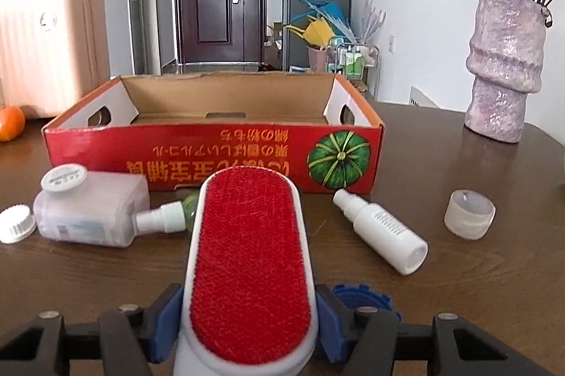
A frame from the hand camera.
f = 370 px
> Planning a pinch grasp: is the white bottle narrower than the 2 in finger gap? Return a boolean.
True
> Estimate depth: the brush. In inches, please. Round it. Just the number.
5
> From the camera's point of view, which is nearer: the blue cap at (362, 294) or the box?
blue cap
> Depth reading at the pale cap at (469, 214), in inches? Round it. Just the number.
11
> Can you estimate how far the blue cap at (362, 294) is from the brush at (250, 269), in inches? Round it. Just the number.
4
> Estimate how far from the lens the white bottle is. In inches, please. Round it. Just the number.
10
